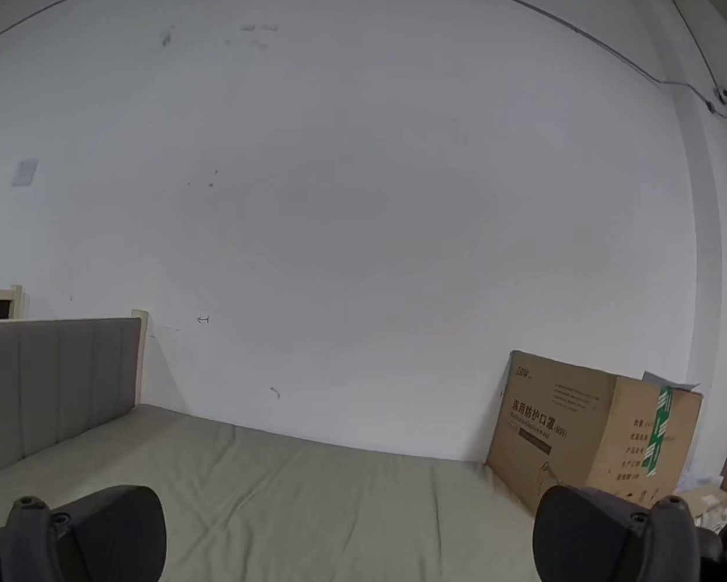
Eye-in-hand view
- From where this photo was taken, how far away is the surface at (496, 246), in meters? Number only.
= 1.318
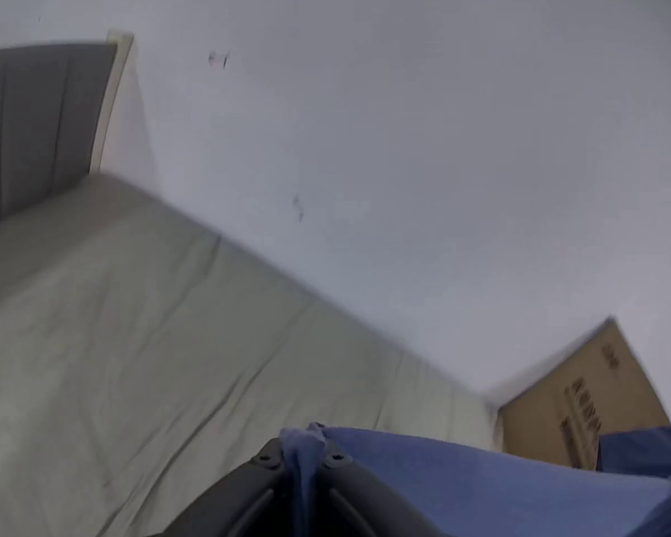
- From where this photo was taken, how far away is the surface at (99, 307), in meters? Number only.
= 0.466
